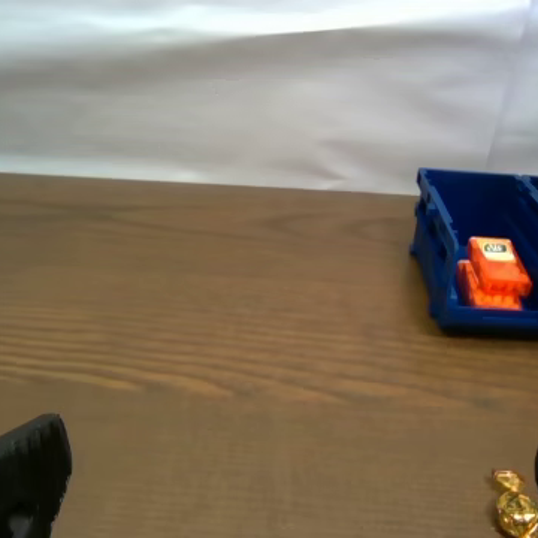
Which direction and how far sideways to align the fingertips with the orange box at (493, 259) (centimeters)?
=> right by 15.7 cm
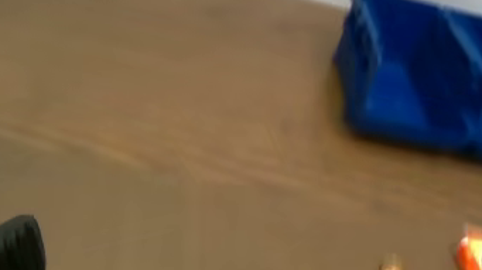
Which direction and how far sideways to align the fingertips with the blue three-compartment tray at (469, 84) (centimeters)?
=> right by 17.6 cm
